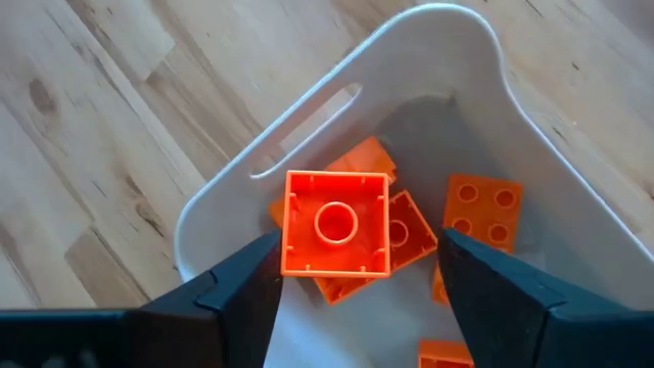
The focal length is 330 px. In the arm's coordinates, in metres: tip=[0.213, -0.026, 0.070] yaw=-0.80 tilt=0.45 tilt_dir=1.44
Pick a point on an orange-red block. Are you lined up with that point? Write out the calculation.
Orange-red block: pixel (412, 238)
Spot straight below the gripper: (366, 242)
Error right in the picture ≈ 0.011 m
Error up in the picture ≈ -0.008 m
Picture right, in the arm's axes = (cos(yaw), sin(yaw)) = (cos(-0.80), sin(-0.80)) = (0.697, -0.717)
Picture up, in the arm's axes = (-sin(yaw), cos(yaw)) = (0.717, 0.697)
Move = error right × picture right + error up × picture up = 0.011 × (0.697, -0.717) + (-0.008) × (0.717, 0.697) = (0.002, -0.013) m
New position = tip + move = (0.213, -0.026) + (0.002, -0.013) = (0.215, -0.039) m
Distance to move = √(0.002² + (-0.013)²) = 0.013 m
Lined up (within 0.02 m)? 0.013 < 0.02, so yes
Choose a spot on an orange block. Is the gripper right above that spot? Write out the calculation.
Orange block: pixel (334, 238)
Spot straight below the gripper: (366, 242)
Error right in the picture ≈ -0.009 m
Error up in the picture ≈ 0.002 m
Picture right, in the arm's axes = (cos(yaw), sin(yaw)) = (cos(-0.80), sin(-0.80)) = (0.697, -0.717)
Picture up, in the arm's axes = (-sin(yaw), cos(yaw)) = (0.717, 0.697)
Move = error right × picture right + error up × picture up = -0.009 × (0.697, -0.717) + 0.002 × (0.717, 0.697) = (-0.005, 0.008) m
New position = tip + move = (0.213, -0.026) + (-0.005, 0.008) = (0.208, -0.018) m
Distance to move = √((-0.005)² + 0.008²) = 0.009 m
Lined up (within 0.02 m)? 0.009 < 0.02, so yes
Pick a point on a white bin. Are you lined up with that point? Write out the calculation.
White bin: pixel (434, 103)
Spot straight below the gripper: (366, 242)
Error right in the picture ≈ 0.021 m
Error up in the picture ≈ 0.062 m
Picture right, in the arm's axes = (cos(yaw), sin(yaw)) = (cos(-0.80), sin(-0.80)) = (0.697, -0.717)
Picture up, in the arm's axes = (-sin(yaw), cos(yaw)) = (0.717, 0.697)
Move = error right × picture right + error up × picture up = 0.021 × (0.697, -0.717) + 0.062 × (0.717, 0.697) = (0.059, 0.028) m
New position = tip + move = (0.213, -0.026) + (0.059, 0.028) = (0.272, 0.002) m
Distance to move = √(0.059² + 0.028²) = 0.065 m
Lined up (within 0.02 m)? 0.065 ≥ 0.02, so no
